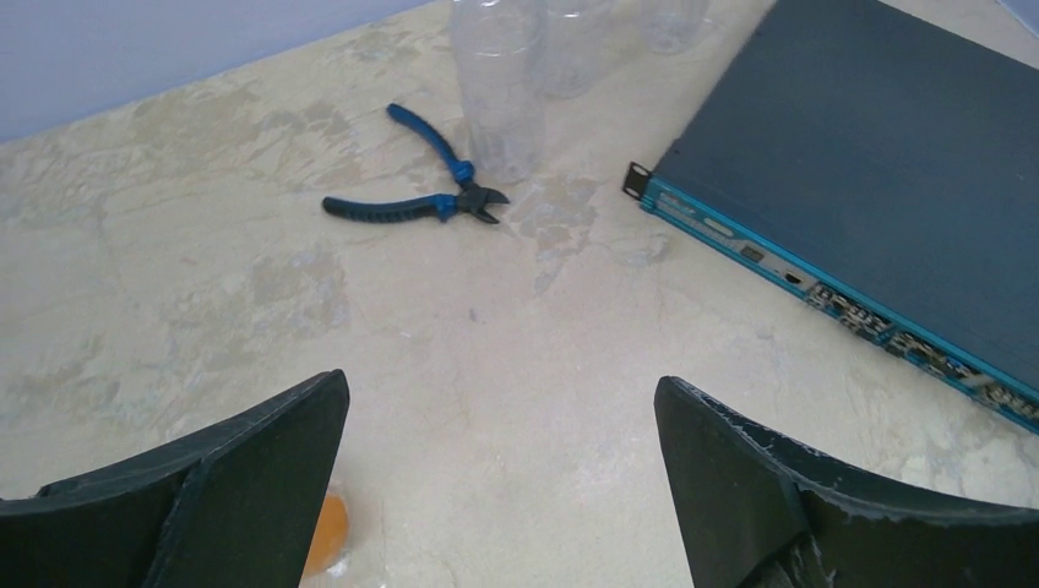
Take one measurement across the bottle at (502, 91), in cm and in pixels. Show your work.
Physical size ≈ 5.4 cm
Opposite edges: (461, 91), (538, 91)
Apparent size = 538 − 461 = 77 px
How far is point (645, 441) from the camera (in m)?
0.382
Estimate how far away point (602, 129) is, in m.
0.483
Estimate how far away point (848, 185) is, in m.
0.411
